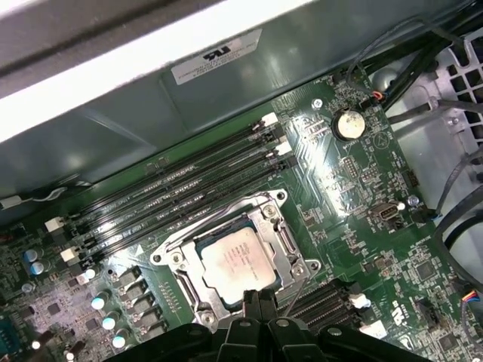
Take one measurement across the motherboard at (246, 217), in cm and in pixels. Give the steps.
Actual size ≈ 27.5 cm
Edge pixels: (26, 218), (421, 217)
Size in pixels = √((421 − 26)² + (218 − 217)²) = 395 px
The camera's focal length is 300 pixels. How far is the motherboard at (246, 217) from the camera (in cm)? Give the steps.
Depth = focal length × actual size / size in pixels = 300 × 27.5 / 395 = 20.9 cm
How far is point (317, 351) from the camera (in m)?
0.086
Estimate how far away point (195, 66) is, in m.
0.095
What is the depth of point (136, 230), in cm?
20.2
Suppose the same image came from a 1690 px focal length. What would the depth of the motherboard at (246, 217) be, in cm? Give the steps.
Depth = focal length × actual size / size in pixels = 1690 × 27.5 / 395 = 117.7 cm
